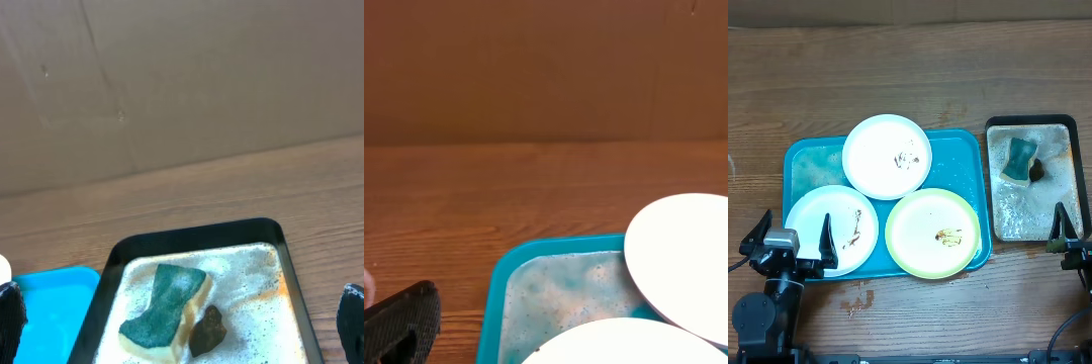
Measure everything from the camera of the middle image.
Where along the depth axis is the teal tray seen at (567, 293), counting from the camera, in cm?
About 30.1 centimeters.
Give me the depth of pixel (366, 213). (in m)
About 0.464 meters.
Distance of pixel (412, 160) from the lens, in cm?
About 59.4 centimeters.
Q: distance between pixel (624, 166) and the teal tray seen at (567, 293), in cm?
About 28.2 centimeters.
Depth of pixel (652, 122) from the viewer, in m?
About 0.596 meters.
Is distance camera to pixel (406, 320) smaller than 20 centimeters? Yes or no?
Yes.
